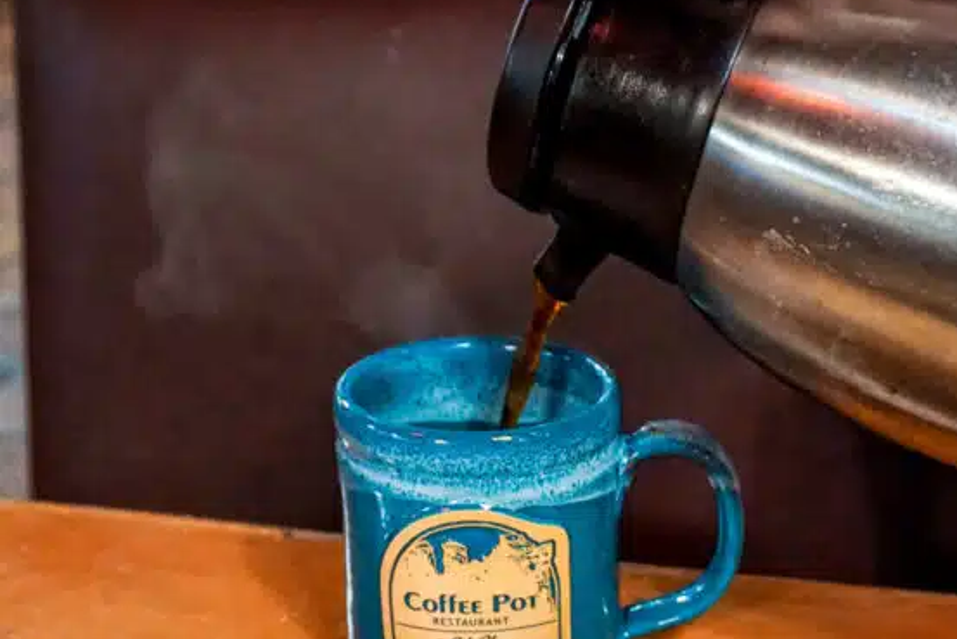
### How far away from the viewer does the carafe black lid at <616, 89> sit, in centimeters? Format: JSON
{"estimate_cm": 65.7}

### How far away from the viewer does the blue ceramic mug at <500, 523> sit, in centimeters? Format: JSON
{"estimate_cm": 73.7}

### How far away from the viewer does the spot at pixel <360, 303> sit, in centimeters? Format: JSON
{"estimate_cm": 107.0}

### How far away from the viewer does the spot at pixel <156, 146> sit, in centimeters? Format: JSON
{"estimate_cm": 106.6}

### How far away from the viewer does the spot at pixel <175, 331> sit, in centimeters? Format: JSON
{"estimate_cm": 109.0}

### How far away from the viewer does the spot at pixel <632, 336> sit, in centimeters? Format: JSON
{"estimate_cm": 105.9}

